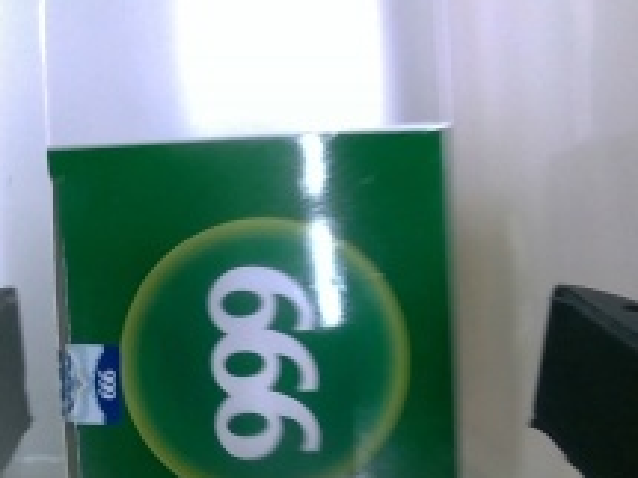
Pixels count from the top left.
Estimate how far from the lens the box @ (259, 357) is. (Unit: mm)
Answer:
About 123 millimetres.
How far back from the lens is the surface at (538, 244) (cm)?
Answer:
Maybe 21.8 centimetres.
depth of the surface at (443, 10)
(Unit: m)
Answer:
Roughly 0.217 metres.
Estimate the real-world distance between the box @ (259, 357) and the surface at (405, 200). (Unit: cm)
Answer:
Around 4.1 centimetres.
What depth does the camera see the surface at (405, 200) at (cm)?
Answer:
Approximately 12.8 centimetres.
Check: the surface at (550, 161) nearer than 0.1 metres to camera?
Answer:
no
